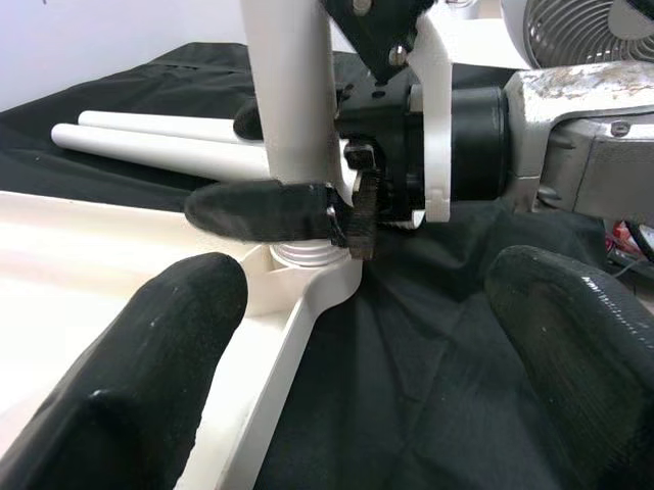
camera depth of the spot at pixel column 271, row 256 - 215 millimetres
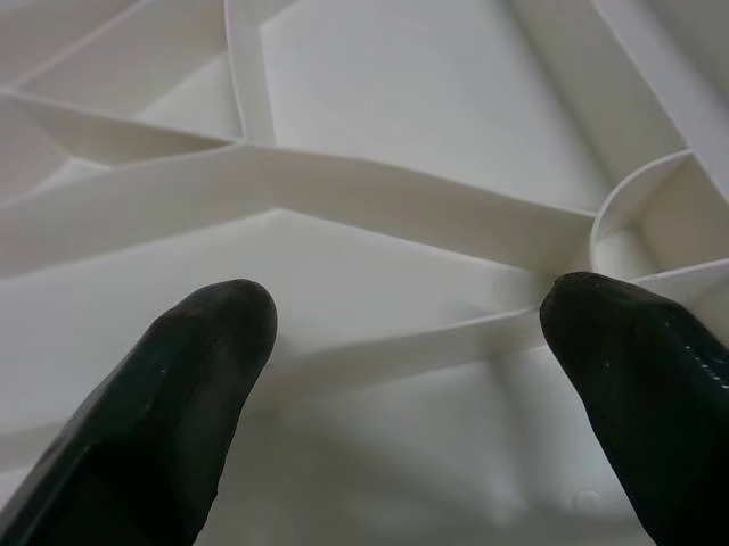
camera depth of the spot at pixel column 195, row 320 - 73 millimetres
